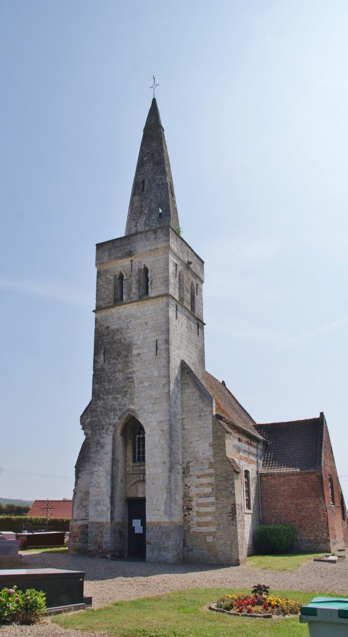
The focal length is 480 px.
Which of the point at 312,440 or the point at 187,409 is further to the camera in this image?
the point at 312,440

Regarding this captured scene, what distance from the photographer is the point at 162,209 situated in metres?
24.4

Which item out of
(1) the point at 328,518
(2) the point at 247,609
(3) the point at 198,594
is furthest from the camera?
(1) the point at 328,518

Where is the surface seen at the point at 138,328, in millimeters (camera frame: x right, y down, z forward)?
(-1624, 430, 21812)

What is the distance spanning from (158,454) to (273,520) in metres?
8.58

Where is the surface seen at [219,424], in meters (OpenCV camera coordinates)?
(1.89, 4.40, 20.02)

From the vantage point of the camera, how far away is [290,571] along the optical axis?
1603 centimetres

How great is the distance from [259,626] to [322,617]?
4353 millimetres

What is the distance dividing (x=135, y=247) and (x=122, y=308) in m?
3.05

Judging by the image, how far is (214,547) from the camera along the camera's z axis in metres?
18.8

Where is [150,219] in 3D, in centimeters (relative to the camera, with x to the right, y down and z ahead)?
(-115, -493, 2403)

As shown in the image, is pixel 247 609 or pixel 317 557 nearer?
pixel 247 609

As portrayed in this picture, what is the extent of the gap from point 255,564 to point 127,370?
30.3 ft

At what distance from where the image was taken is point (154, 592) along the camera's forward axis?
1209 cm

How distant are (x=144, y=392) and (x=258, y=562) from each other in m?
8.03

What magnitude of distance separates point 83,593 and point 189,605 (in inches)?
101

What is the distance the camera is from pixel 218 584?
13391 mm

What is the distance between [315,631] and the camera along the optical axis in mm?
4953

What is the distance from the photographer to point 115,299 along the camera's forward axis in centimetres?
2317

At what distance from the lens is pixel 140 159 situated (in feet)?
85.4

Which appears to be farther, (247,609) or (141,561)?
(141,561)

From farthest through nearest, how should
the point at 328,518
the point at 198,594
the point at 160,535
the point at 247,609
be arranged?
1. the point at 328,518
2. the point at 160,535
3. the point at 198,594
4. the point at 247,609

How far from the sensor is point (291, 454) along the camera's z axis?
2608 cm
